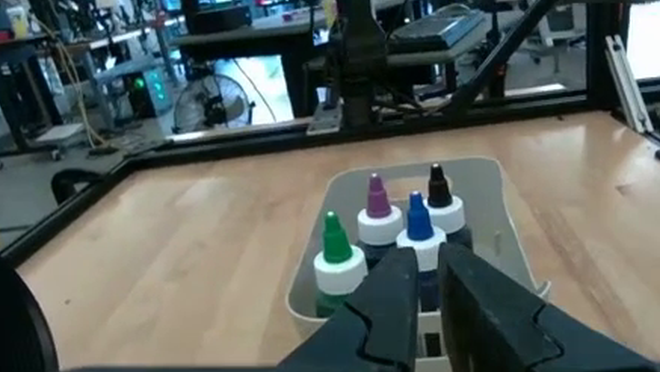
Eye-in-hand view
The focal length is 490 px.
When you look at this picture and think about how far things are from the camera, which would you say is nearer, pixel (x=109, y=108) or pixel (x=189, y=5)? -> pixel (x=189, y=5)
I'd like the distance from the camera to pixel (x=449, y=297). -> 9.3 cm
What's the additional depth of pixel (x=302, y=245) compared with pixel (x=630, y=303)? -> 16.0 cm
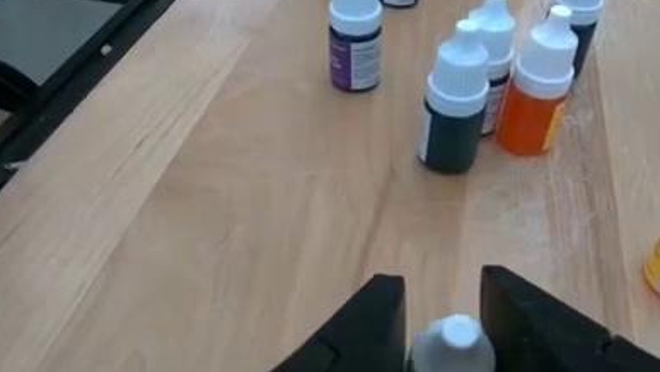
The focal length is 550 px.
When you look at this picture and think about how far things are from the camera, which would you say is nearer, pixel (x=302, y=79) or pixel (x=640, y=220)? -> pixel (x=640, y=220)
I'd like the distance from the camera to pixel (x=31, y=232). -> 16.7 cm
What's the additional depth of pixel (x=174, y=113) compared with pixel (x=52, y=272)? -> 4.5 cm
